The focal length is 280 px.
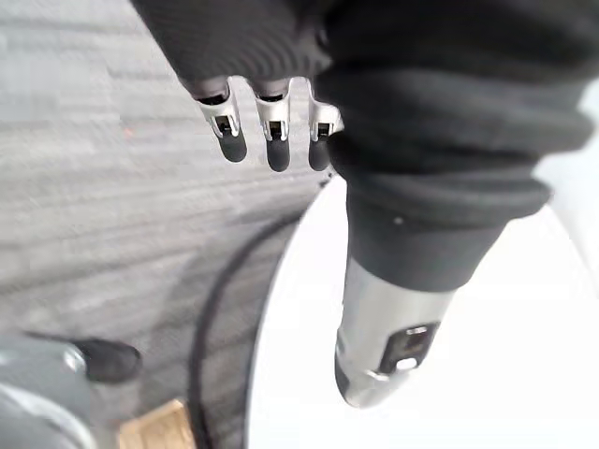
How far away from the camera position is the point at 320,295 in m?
0.114

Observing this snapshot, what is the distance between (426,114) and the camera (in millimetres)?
44

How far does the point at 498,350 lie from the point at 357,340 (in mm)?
149

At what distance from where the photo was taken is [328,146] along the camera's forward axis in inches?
2.57

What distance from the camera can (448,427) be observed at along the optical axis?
143 millimetres

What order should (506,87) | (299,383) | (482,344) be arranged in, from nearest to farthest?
1. (506,87)
2. (299,383)
3. (482,344)

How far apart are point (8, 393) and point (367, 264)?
0.285 m

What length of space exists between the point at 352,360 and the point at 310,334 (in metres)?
0.027

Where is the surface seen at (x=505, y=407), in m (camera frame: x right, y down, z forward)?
(0.115, 0.101, 0.164)

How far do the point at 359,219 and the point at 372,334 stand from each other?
3.3cm

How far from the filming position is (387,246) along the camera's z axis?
5.9 cm

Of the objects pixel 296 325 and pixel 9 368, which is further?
pixel 9 368

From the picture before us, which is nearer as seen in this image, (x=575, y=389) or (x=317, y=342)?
(x=317, y=342)

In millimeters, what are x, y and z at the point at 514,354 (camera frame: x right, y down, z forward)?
(133, 78, 183)

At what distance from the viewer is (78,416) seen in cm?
21.5

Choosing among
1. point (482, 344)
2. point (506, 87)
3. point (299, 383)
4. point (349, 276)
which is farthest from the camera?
point (482, 344)

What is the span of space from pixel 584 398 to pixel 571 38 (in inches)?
10.30

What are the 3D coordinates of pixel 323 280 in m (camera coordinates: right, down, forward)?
(0.007, 0.019, 0.116)

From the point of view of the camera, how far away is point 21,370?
20.6 cm

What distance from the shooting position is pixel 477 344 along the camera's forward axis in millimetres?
168

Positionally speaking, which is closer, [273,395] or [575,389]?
[273,395]

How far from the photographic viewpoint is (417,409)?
0.136m

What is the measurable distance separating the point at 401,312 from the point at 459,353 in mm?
121
